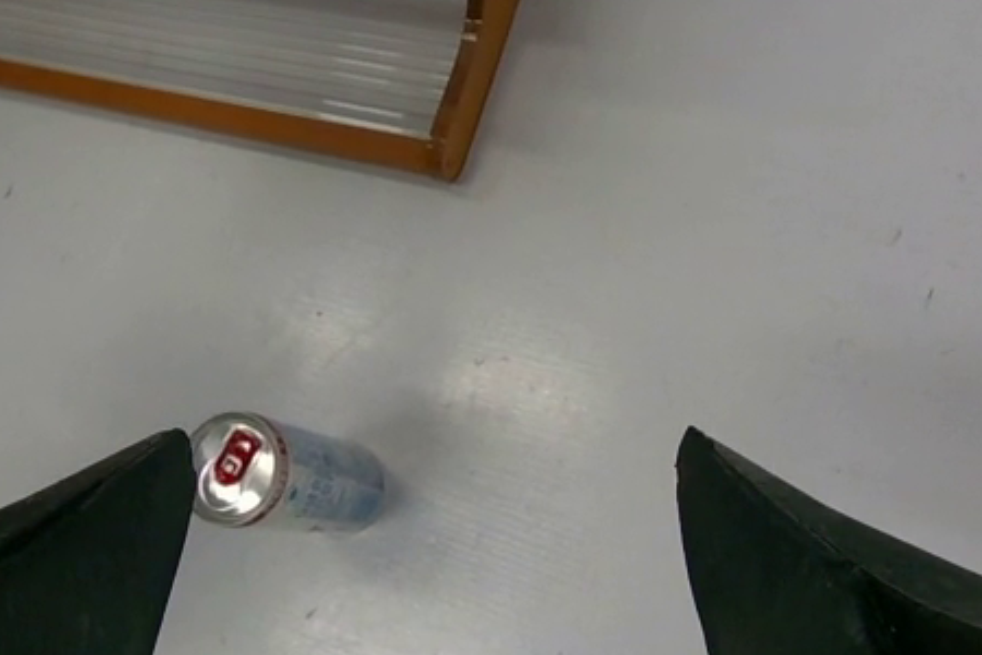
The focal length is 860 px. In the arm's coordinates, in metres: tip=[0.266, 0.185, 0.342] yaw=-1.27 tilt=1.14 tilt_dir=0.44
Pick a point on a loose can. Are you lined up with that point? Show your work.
Loose can: at (286, 477)
Going straight down, the gripper lands at: (635, 527)
Error right in the image: about -0.140 m
Error up in the image: about 0.018 m
Image right, in the arm's axes = (cos(yaw), sin(yaw)) = (cos(-1.27), sin(-1.27)) = (0.296, -0.955)
Image up, in the arm's axes = (-sin(yaw), cos(yaw)) = (0.955, 0.296)
Move = error right * image right + error up * image up = -0.140 * (0.296, -0.955) + 0.018 * (0.955, 0.296) = (-0.024, 0.139) m
Goal = tip + move = (0.266, 0.185) + (-0.024, 0.139) = (0.242, 0.324) m
Distance to move = sqrt((-0.024)^2 + 0.139^2) = 0.141 m
Lined up (within 0.02 m)? 0.141 >= 0.02, so no
